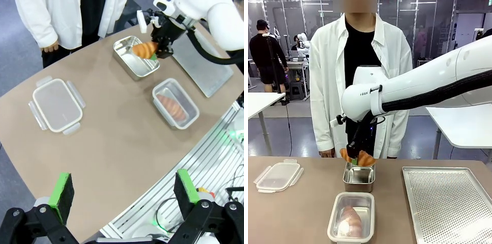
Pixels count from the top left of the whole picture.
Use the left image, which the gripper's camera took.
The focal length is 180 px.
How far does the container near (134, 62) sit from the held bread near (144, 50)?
18 cm

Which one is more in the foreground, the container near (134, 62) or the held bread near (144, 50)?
The held bread

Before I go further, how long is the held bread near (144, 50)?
8 cm

